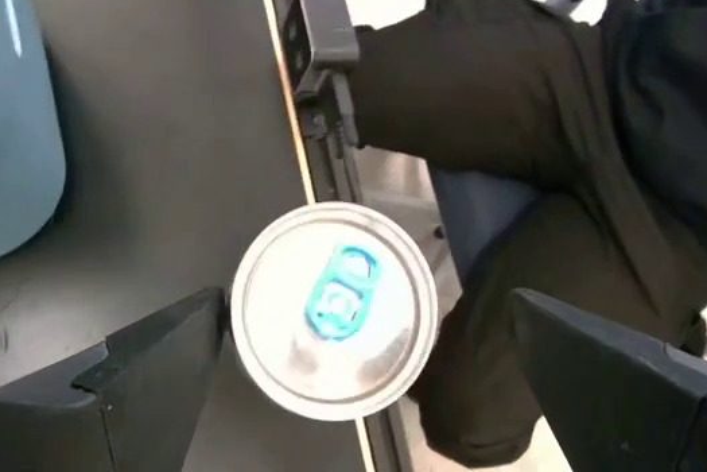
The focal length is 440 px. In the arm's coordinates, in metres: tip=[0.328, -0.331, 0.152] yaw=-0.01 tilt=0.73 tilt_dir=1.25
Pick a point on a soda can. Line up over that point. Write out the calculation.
Soda can: pixel (331, 313)
Spot straight below the gripper: (366, 309)
Offset right in the image: about -0.011 m
Offset up in the image: about -0.003 m
Image right, in the arm's axes = (cos(yaw), sin(yaw)) = (cos(-0.01), sin(-0.01)) = (1.000, -0.010)
Image up, in the arm's axes = (-sin(yaw), cos(yaw)) = (0.010, 1.000)
Move = offset right * image right + offset up * image up = -0.011 * (1.000, -0.010) + (-0.003) * (0.010, 1.000) = (-0.011, -0.003) m
Goal = tip + move = (0.328, -0.331) + (-0.011, -0.003) = (0.317, -0.334) m
Distance to move = sqrt((-0.011)^2 + (-0.003)^2) = 0.011 m
Already lined up (within 0.02 m)? 0.011 < 0.02, so yes
